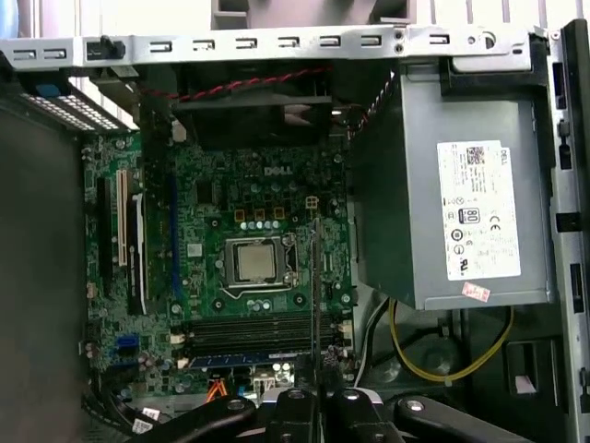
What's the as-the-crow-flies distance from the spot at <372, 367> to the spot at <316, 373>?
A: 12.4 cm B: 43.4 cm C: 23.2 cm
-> C
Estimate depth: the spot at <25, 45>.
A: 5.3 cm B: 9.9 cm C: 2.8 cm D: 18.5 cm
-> D
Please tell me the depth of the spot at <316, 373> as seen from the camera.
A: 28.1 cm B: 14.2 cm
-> B
